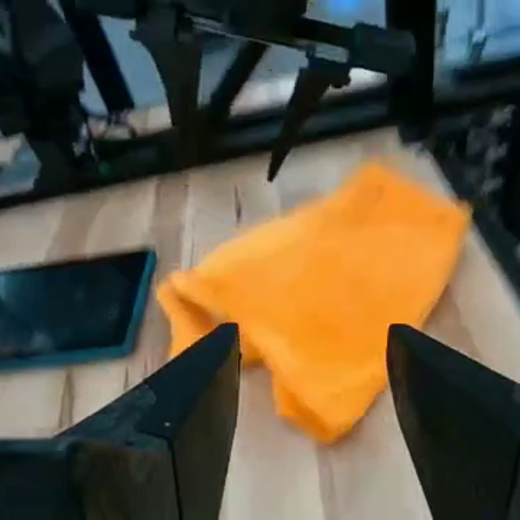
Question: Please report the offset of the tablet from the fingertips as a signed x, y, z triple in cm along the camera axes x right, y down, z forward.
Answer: -21.5, 2.1, 27.3

